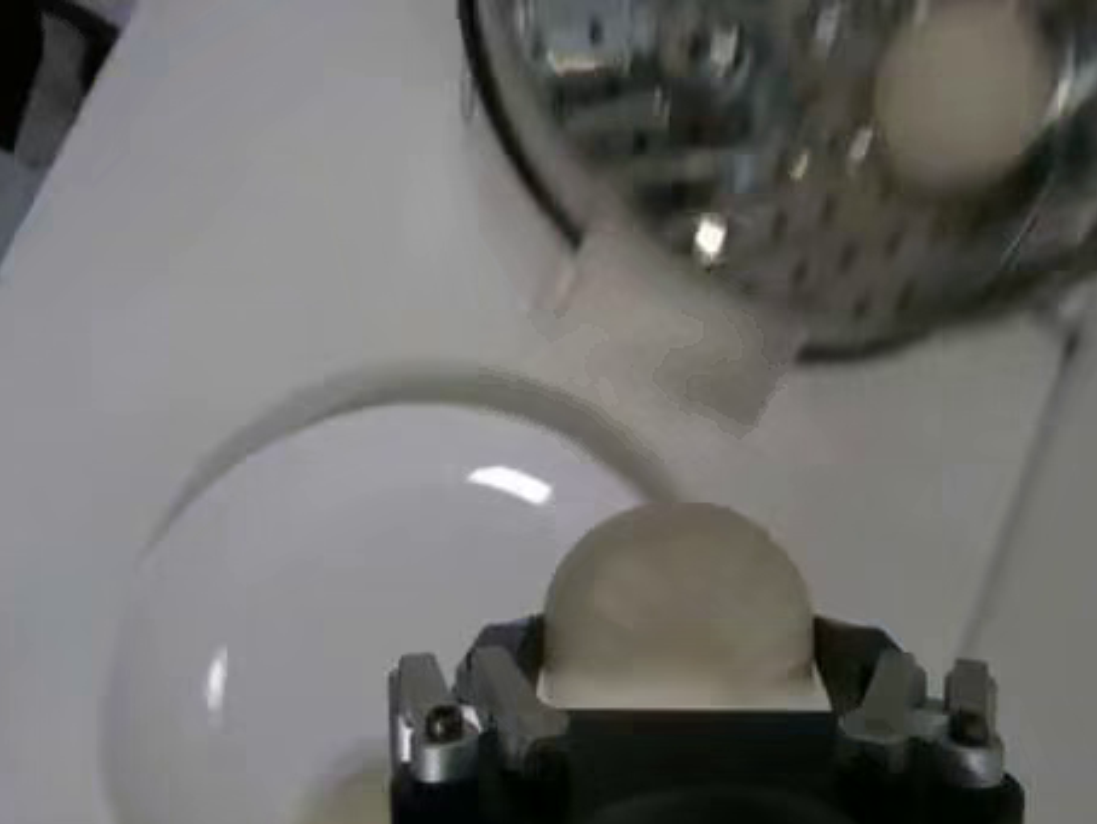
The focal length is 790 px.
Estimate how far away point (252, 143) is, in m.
0.42
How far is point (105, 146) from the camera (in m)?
0.41
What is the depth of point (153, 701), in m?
0.40
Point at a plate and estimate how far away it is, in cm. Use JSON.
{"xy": [382, 535], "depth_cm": 42.8}
